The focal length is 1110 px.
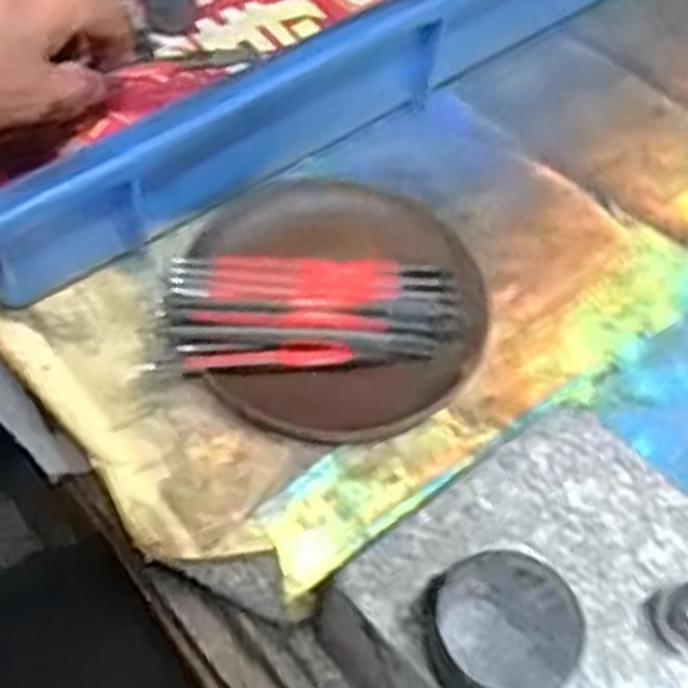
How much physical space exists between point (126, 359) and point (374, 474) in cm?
10.2

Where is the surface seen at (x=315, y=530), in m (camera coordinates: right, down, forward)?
(-0.010, 0.063, 0.380)

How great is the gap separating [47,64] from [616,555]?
0.248 m

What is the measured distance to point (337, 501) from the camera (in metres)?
0.388

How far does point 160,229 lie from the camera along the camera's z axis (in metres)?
0.439

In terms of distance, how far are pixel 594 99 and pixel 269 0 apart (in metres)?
0.158

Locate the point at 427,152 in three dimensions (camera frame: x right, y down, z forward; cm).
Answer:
(3.7, -8.5, 48.7)

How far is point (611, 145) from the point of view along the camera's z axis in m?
0.492

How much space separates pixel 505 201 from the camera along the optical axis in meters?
0.468

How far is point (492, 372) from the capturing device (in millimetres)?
420

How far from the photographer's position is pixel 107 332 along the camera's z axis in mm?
420

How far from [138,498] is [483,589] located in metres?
0.137

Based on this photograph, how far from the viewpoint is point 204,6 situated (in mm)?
505

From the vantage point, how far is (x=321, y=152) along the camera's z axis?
18.57 inches

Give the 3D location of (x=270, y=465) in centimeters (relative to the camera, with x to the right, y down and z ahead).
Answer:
(-2.6, 4.2, 39.2)

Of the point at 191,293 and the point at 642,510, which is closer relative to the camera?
the point at 642,510

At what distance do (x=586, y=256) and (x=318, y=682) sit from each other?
0.668ft

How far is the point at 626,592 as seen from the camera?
12.46 inches

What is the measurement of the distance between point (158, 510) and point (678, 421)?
19.0 cm

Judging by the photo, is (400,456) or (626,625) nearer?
(626,625)
